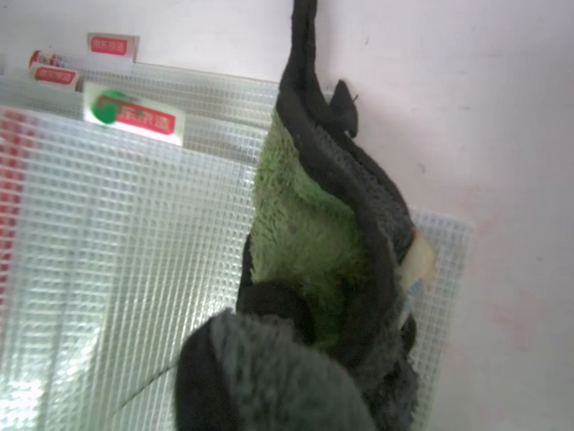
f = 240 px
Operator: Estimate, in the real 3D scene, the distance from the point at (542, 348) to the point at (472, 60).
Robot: 104 millimeters
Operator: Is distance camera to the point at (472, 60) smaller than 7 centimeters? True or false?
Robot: false
